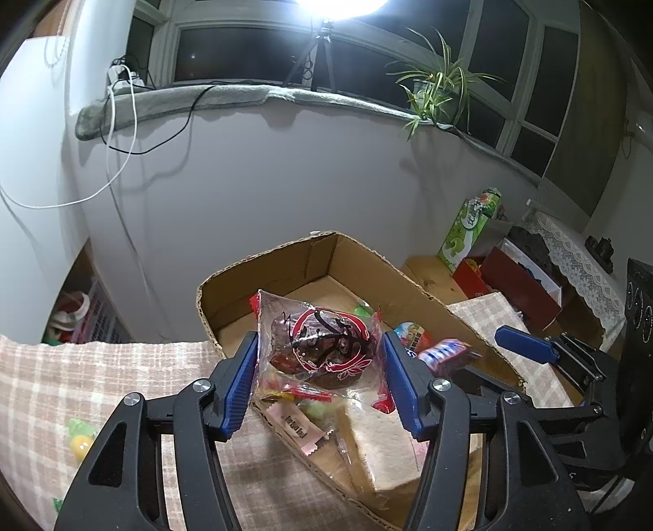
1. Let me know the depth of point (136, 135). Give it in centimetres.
~33.9cm
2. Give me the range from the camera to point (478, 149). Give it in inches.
~22.7in
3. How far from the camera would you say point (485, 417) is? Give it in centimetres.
~5.9cm
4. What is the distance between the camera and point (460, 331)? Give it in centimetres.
~19.9cm
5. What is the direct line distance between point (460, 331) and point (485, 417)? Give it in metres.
~0.158m
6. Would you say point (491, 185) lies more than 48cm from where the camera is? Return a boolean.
True
